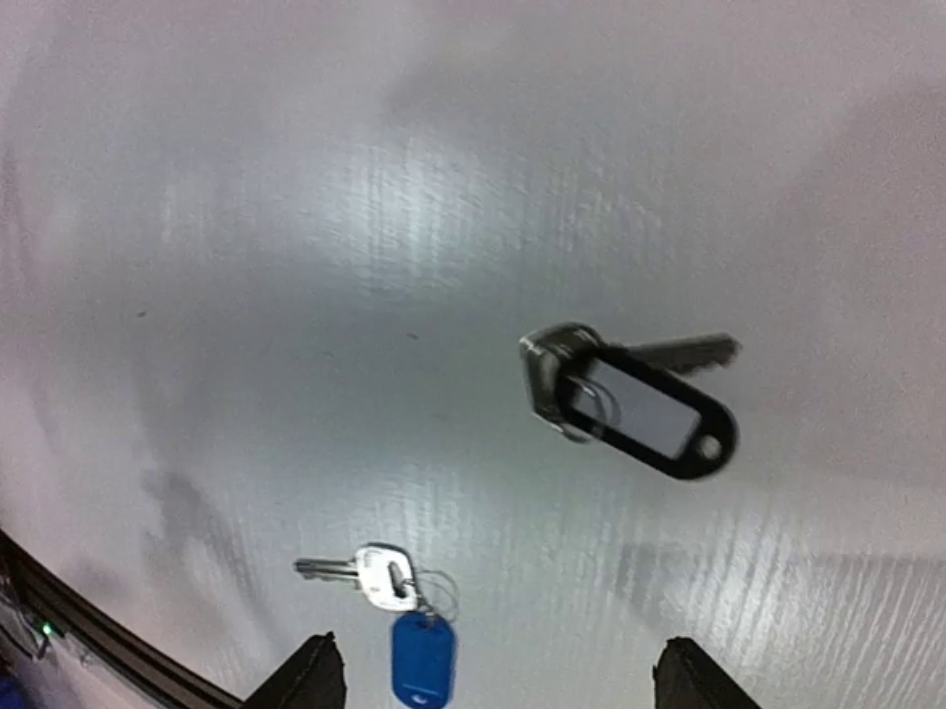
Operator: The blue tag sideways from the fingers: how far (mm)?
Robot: left by 27
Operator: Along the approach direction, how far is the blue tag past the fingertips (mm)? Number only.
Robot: 57
